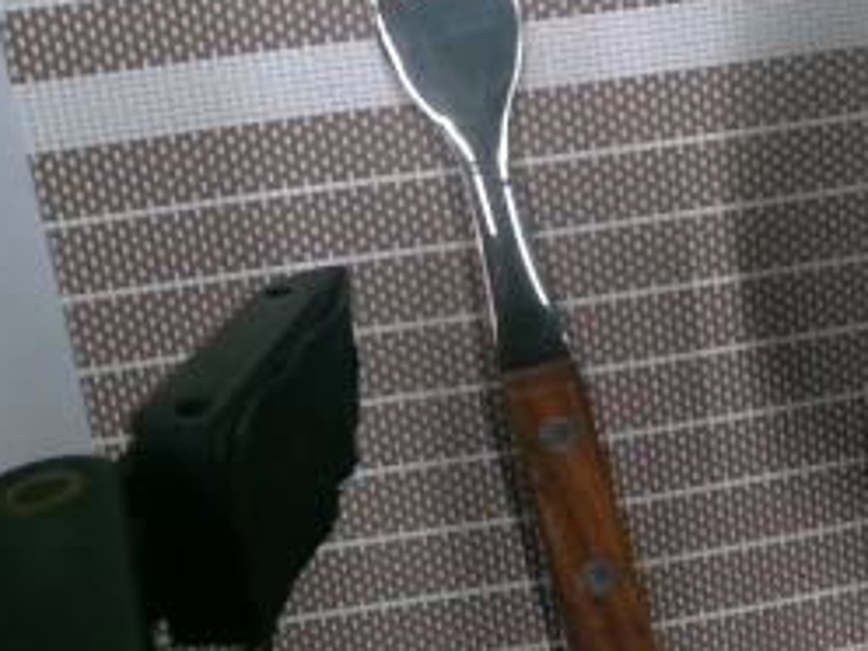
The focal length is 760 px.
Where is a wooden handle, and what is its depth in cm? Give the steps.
Pixel: (596, 586)
Endpoints: (544, 539), (622, 518)
Size in pixels = sqrt((622 - 544)^2 + (539 - 518)^2) = 81 px
Real size ≈ 1.4 cm
Distance = focal length * real size / size in pixels = 760 * 1.4 / 81 = 13.1 cm
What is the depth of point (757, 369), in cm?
13.9
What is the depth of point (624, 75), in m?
0.13
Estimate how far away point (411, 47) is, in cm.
12.5
